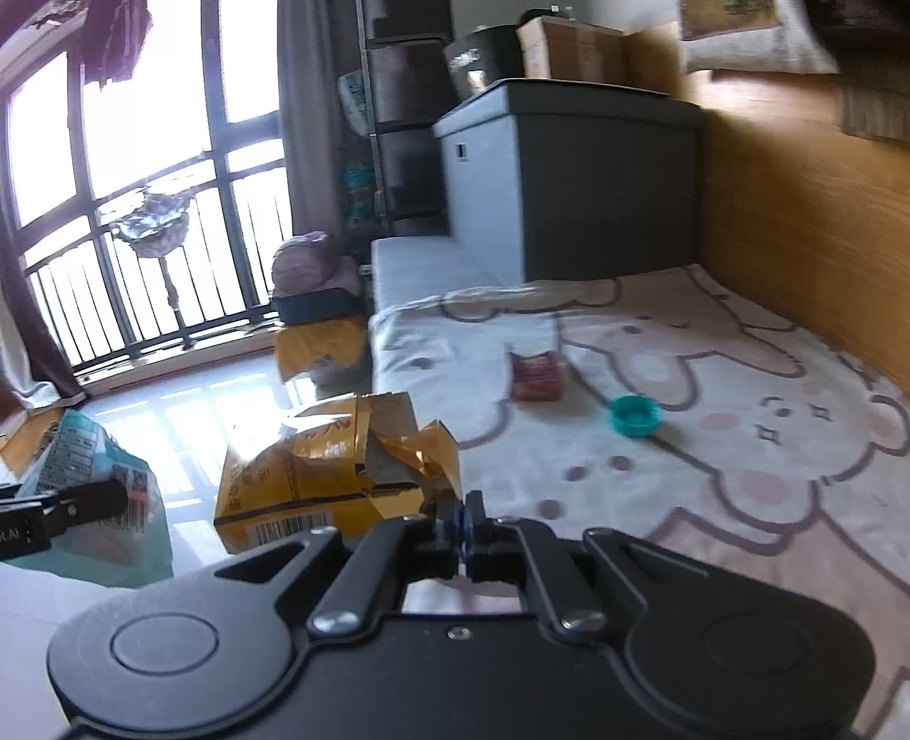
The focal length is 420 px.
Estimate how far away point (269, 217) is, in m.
1.78
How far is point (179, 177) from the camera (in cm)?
151.8
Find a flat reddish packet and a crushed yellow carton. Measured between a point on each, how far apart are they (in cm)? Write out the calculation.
Flat reddish packet: pixel (535, 373), depth ≈ 43.1 cm
Crushed yellow carton: pixel (336, 467), depth ≈ 13.8 cm
Gap in the image plane ≈ 12.5 cm
Depth gap = 43.1 - 13.8 = 29.3 cm
Distance = sqrt(gap in the image plane^2 + depth gap^2) = sqrt(12.5^2 + 29.3^2) = 31.9 cm
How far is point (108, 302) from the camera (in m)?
1.73
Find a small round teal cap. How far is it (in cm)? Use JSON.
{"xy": [635, 416], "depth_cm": 39.2}
